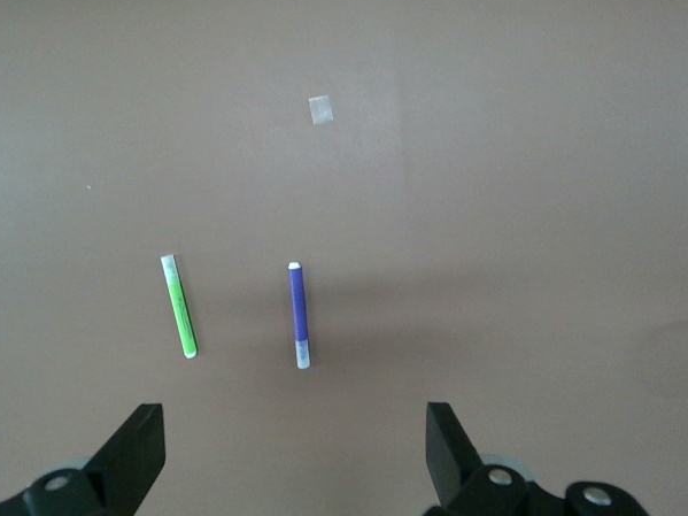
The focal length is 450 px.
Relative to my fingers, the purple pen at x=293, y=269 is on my left.
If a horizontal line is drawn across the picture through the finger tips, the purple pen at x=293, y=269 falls above it.
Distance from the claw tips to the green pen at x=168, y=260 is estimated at 430 mm.
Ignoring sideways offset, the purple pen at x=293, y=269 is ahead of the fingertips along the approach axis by 377 mm.
